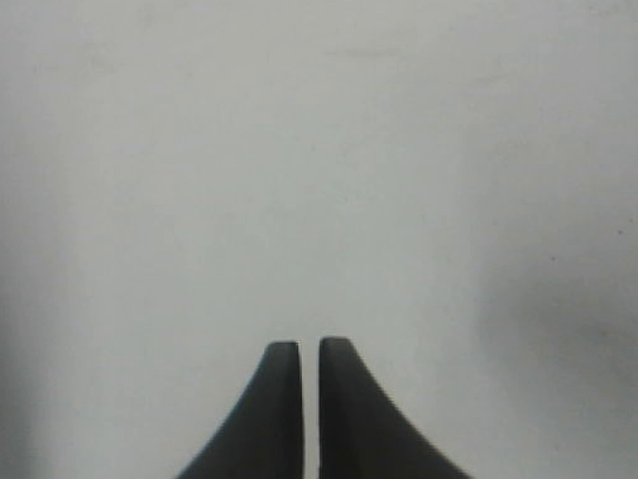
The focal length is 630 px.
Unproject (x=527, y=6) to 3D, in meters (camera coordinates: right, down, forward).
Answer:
(0.068, -0.076, 0.208)

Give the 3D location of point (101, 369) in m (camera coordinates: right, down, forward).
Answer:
(-0.089, 0.053, 0.257)

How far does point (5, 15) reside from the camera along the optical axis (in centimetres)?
29.8

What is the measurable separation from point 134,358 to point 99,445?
0.124ft

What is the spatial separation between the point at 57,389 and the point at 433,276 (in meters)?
0.165

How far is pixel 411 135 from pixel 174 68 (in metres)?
0.106

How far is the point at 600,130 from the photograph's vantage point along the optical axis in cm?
19.6

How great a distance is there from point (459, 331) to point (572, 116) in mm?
76

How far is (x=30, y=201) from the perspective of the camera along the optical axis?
281 millimetres

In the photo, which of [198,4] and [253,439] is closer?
[253,439]

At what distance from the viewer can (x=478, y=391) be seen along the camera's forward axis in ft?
0.663

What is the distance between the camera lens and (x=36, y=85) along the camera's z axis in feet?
0.941

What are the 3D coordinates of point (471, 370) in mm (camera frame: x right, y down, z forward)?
(48, 41, 203)

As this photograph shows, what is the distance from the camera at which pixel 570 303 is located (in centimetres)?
19.5

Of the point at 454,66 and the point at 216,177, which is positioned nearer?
the point at 454,66

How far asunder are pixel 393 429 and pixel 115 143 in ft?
0.701

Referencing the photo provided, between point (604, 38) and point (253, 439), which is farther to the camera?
point (604, 38)

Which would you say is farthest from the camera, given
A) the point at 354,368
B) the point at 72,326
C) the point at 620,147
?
the point at 72,326

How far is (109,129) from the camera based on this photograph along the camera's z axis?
269mm

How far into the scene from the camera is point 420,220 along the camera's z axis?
0.214m

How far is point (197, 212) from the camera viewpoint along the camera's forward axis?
0.248 meters

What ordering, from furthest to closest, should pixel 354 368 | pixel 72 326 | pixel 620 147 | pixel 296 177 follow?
pixel 72 326 > pixel 296 177 > pixel 620 147 > pixel 354 368

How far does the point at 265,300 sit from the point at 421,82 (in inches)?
3.75
